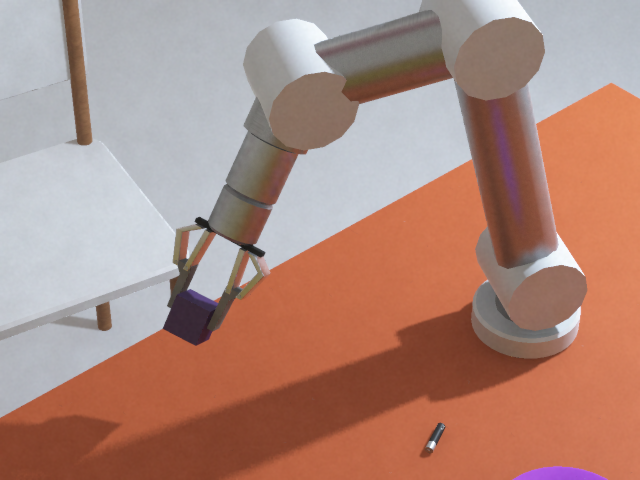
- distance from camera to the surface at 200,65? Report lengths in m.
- 4.05 m
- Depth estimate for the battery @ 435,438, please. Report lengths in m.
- 1.97 m
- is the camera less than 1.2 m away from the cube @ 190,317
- no
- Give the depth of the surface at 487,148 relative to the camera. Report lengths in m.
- 1.90 m
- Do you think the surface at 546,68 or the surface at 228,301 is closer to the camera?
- the surface at 228,301
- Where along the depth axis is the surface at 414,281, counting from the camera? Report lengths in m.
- 2.21 m
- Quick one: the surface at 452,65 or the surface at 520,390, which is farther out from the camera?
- the surface at 520,390
